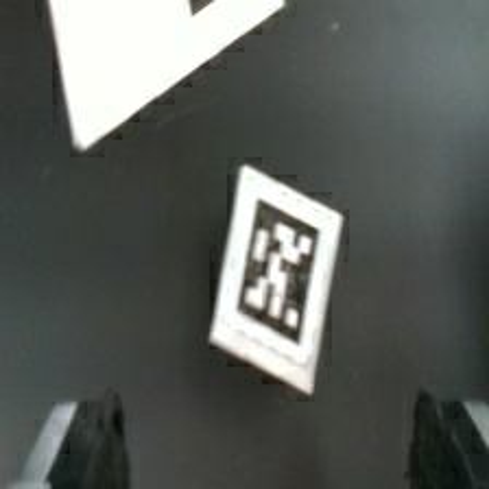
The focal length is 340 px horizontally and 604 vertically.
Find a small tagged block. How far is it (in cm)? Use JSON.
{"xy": [282, 243], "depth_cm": 10.2}
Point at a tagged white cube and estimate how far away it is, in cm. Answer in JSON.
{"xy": [116, 57], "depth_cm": 13.8}
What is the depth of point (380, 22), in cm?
13.1
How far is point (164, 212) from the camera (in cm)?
13.4
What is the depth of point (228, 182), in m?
0.133
